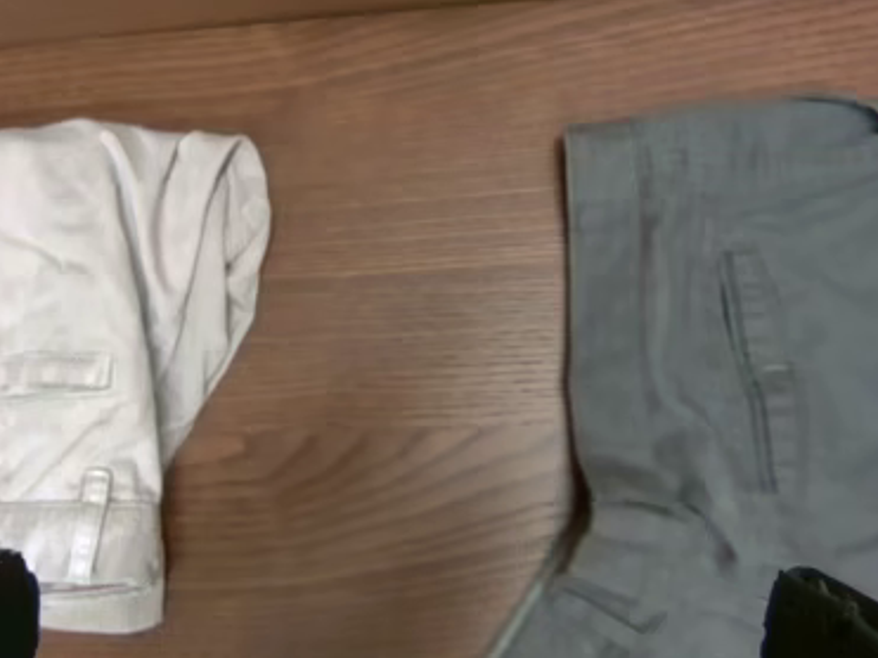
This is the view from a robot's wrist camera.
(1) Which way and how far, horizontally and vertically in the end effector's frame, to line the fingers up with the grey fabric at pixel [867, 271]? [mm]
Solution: It's 254 millimetres to the right and 86 millimetres down.
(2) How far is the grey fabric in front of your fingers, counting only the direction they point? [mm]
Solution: 320 millimetres or so.
